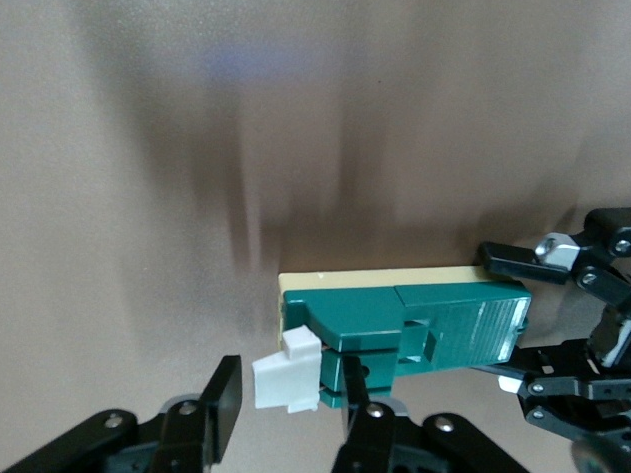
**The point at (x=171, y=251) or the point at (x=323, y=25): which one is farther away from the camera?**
the point at (x=171, y=251)

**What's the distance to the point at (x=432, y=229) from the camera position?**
about 190 mm

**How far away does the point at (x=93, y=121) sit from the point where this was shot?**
about 144 mm

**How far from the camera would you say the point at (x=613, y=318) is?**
about 184 mm

